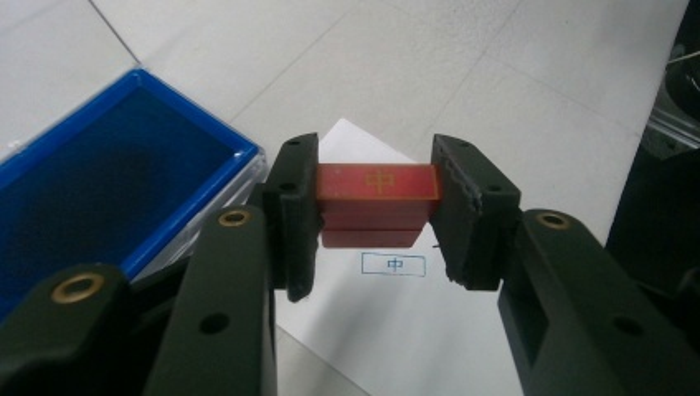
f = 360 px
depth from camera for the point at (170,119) 18 cm
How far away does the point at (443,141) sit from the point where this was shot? 10 cm
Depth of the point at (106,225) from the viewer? 15 cm
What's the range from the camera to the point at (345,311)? 16 cm
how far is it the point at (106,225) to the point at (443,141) 14 cm
